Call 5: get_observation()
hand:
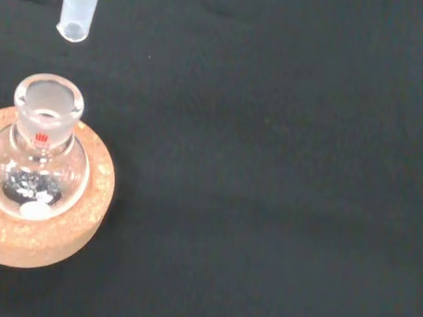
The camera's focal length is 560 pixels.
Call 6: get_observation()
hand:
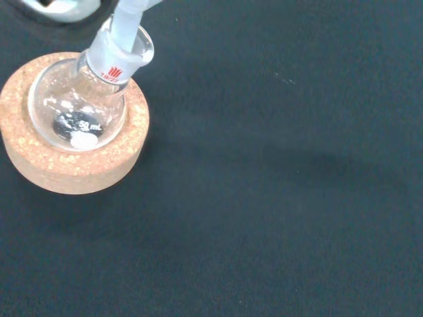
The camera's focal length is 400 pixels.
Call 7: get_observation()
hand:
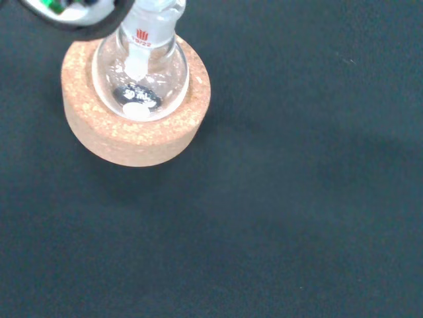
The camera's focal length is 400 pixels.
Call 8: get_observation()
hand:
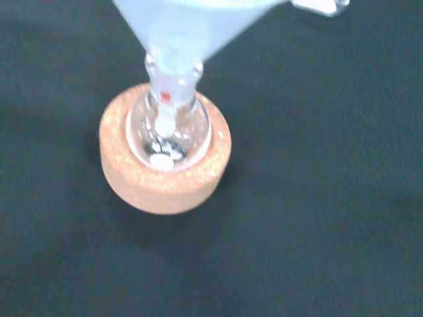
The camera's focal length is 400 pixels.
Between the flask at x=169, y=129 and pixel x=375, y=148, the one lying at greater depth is pixel x=375, y=148.
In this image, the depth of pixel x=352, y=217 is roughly 272 millimetres.
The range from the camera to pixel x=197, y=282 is 229 millimetres.
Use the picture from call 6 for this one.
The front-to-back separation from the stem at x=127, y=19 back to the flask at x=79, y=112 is 45 millimetres.
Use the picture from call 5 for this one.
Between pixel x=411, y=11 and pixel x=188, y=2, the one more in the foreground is pixel x=188, y=2.
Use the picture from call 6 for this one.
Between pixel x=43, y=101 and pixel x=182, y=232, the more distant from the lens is pixel x=182, y=232.
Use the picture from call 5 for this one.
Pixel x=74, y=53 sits 352 millimetres from the camera.
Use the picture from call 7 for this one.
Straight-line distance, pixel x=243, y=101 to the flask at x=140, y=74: 86 millimetres.
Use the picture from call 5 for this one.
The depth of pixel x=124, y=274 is 298 millimetres.
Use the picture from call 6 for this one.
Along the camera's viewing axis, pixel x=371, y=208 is 297 millimetres out.
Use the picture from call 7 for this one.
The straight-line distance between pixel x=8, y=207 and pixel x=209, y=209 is 102 millimetres.
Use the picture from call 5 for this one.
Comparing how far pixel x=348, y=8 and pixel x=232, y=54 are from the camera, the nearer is pixel x=232, y=54.
